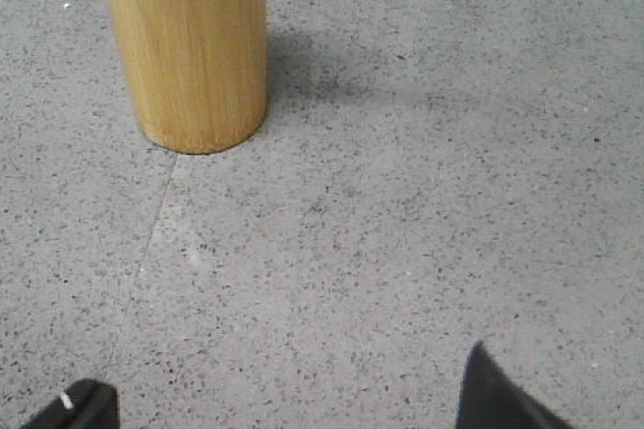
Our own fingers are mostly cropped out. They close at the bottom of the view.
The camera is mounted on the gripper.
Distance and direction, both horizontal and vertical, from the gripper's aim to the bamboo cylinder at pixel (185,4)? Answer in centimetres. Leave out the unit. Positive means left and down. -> 4.3, -7.0
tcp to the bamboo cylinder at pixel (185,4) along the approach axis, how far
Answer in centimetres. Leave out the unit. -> 20.9
